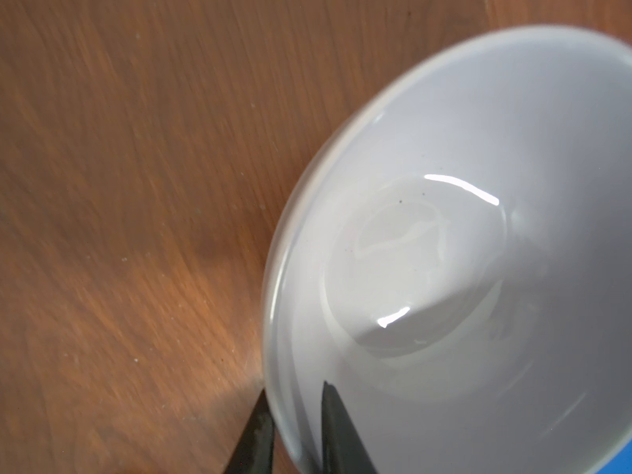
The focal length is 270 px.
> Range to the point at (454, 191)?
12.5 centimeters.
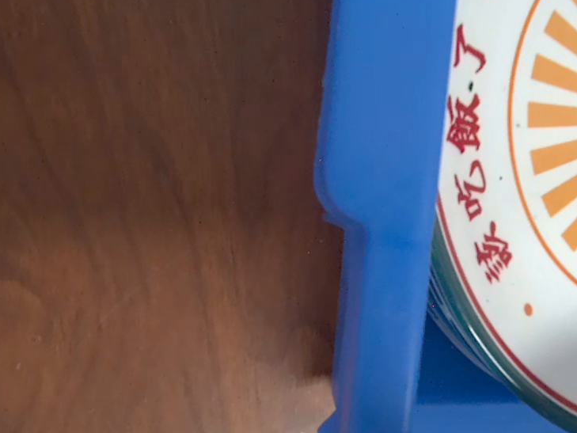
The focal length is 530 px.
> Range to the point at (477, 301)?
14.6 centimeters.
